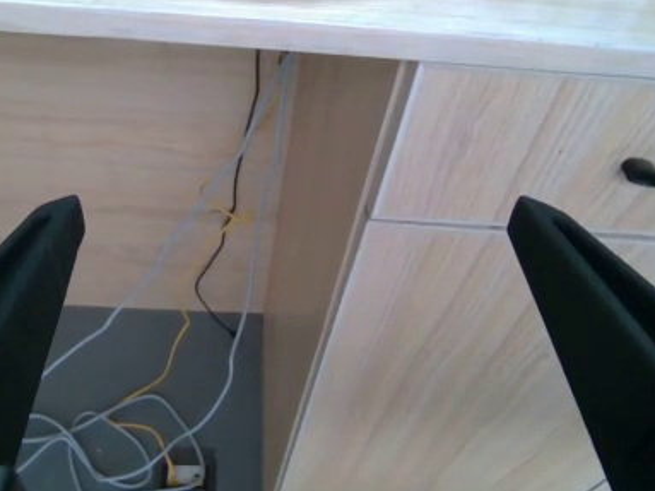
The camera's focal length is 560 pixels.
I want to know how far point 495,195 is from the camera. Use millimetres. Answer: Approx. 445 millimetres.
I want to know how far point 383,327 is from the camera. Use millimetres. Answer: Approx. 562 millimetres.
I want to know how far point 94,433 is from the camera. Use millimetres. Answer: Approx. 1063 millimetres.
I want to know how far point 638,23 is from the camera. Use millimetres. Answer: Approx. 370 millimetres.
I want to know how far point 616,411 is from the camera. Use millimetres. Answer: Approx. 101 millimetres.
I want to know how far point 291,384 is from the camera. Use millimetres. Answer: Approx. 758 millimetres.
